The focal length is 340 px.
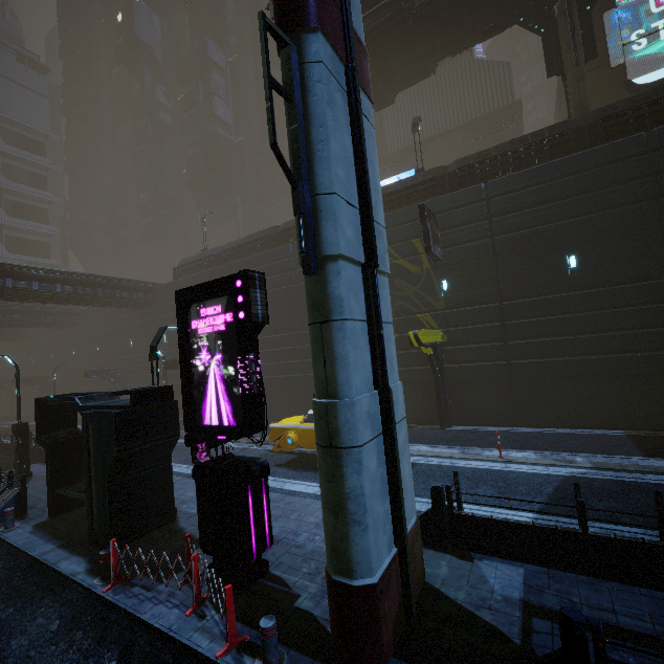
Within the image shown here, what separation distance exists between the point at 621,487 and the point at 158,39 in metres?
75.3

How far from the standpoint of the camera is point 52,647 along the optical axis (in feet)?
21.0

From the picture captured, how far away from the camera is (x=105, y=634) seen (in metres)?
6.14

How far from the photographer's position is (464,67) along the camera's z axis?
31342mm

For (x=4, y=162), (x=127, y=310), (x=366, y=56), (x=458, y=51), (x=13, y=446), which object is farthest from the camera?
(x=4, y=162)

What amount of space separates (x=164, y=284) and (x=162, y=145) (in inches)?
1301

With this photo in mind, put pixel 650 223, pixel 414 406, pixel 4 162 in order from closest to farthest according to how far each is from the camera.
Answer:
pixel 650 223, pixel 414 406, pixel 4 162

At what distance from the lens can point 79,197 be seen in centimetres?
6314

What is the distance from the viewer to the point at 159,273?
55.0 meters

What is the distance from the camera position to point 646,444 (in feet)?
39.0

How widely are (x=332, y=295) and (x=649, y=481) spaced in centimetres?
1073

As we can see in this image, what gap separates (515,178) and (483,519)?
15.3 meters

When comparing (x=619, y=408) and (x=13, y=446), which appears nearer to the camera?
(x=619, y=408)

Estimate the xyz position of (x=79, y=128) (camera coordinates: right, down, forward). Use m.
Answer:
(-47.62, -38.31, 63.11)

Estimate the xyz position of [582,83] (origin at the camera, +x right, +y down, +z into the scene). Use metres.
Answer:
(12.61, -12.49, 16.85)

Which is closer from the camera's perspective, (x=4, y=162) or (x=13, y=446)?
(x=13, y=446)

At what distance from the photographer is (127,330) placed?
33031mm

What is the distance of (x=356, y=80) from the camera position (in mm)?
5686

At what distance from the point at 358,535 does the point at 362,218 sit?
473 centimetres

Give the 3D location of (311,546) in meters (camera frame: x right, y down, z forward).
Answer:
(-0.46, 4.87, 7.61)

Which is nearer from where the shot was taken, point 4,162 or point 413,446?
point 413,446

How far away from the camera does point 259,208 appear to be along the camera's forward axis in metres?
45.9

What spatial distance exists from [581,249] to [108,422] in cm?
1849
